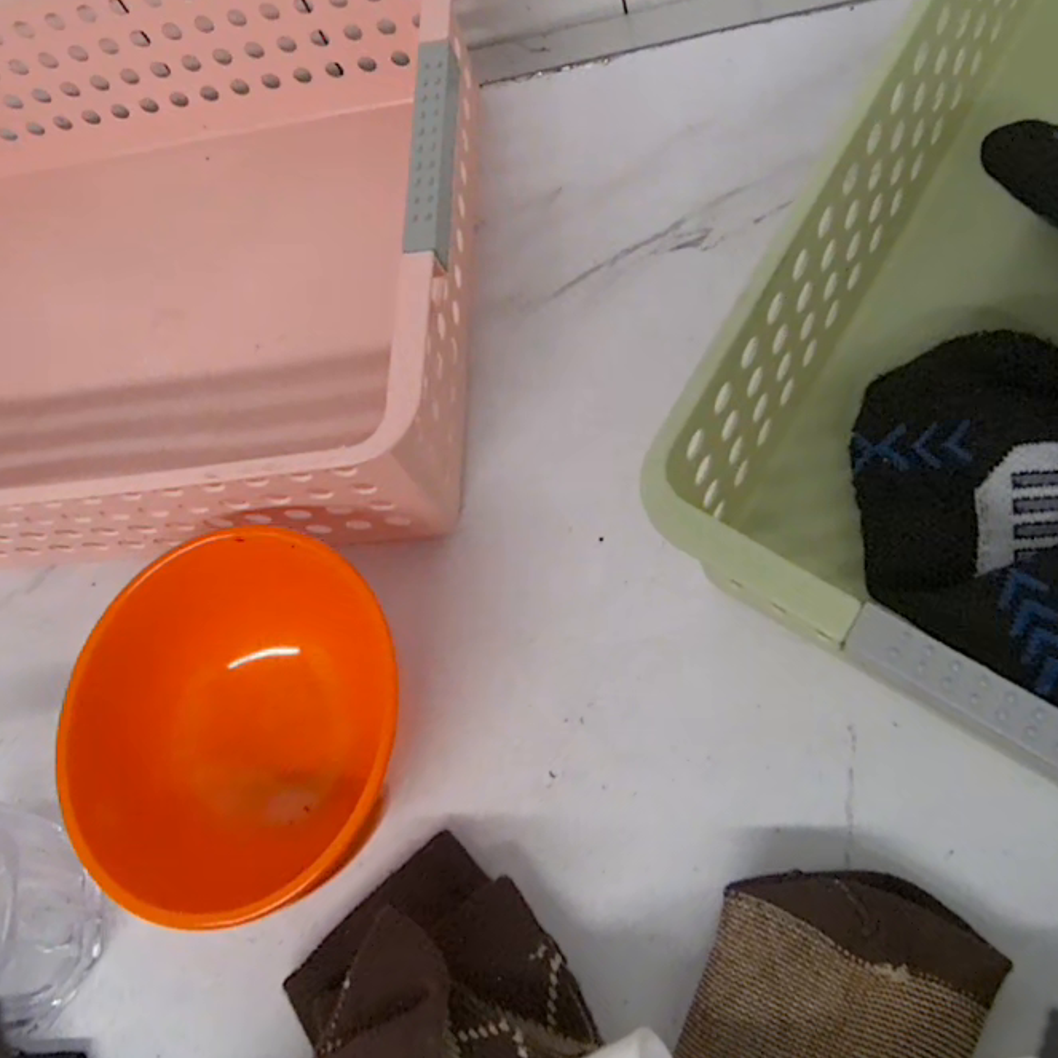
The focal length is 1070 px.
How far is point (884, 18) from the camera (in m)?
0.417
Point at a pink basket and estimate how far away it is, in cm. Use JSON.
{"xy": [141, 174], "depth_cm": 49.5}
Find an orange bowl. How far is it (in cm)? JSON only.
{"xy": [236, 680], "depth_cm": 35.9}
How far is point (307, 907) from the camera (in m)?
0.349
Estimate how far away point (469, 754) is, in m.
0.353
